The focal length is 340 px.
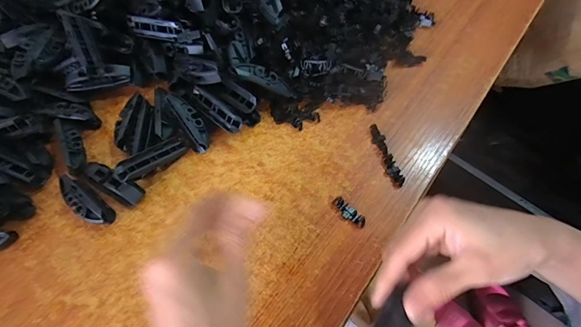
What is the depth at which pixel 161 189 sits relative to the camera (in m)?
0.34

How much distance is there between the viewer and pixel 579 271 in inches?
9.39

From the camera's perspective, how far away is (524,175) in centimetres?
71.1

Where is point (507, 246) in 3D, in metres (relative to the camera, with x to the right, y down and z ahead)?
(0.139, 0.053, 0.216)

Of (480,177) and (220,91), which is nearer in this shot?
(220,91)

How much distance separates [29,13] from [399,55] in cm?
46.7

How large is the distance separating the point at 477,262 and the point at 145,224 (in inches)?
10.98

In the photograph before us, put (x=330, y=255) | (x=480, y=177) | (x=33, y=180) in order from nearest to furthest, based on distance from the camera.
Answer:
(x=330, y=255) → (x=33, y=180) → (x=480, y=177)

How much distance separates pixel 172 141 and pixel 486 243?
0.963 feet

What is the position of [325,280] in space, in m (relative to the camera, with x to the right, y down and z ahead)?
(0.031, 0.101, 0.293)

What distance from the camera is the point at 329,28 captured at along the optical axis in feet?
1.28

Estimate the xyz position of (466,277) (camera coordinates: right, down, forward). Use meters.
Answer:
(0.112, 0.073, 0.216)

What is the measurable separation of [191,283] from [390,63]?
335mm

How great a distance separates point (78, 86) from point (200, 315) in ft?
1.06

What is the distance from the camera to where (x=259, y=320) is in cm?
27.8

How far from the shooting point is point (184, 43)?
36.9cm

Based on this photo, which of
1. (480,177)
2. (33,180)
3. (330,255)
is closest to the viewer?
(330,255)

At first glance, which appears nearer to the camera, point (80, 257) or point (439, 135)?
point (80, 257)

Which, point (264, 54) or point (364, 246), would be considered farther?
point (264, 54)

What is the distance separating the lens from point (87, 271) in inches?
11.93

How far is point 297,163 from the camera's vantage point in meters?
0.35

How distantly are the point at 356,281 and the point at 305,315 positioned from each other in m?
0.05

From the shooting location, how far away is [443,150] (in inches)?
13.83
